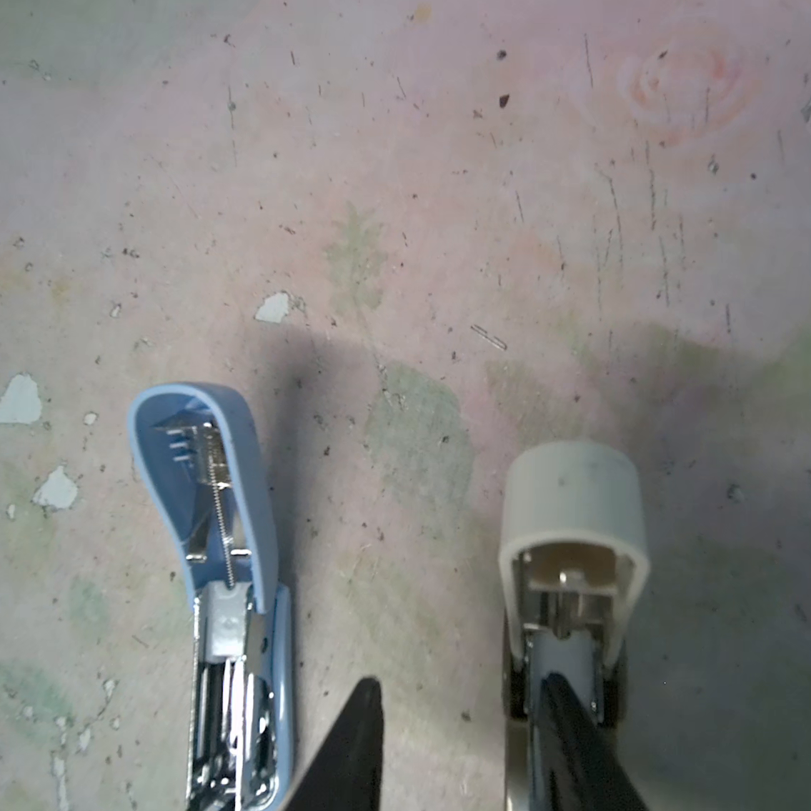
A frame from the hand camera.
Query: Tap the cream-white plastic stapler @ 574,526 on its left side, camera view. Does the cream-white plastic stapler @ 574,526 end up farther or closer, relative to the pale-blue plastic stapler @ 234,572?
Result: Farther
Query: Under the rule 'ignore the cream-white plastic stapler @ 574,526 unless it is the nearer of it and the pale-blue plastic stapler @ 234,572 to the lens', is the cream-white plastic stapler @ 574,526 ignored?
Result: No
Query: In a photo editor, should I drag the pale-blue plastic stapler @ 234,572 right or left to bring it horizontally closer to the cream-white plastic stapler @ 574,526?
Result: Right
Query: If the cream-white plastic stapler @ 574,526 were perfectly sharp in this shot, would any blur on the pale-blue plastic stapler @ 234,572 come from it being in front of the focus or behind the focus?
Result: Behind the focus
